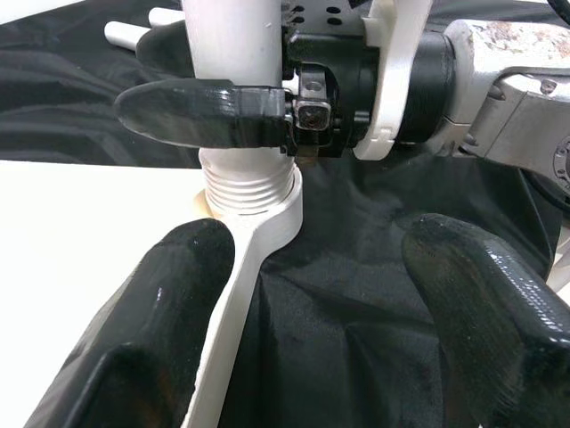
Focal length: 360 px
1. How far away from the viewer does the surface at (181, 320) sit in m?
0.065 meters
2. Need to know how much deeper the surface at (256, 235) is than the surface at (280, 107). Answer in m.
0.079 meters
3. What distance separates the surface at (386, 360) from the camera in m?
0.198 meters
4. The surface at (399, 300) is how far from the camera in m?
0.217 meters
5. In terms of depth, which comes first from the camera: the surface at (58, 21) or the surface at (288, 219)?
the surface at (288, 219)
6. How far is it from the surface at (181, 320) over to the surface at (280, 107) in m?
0.090 meters
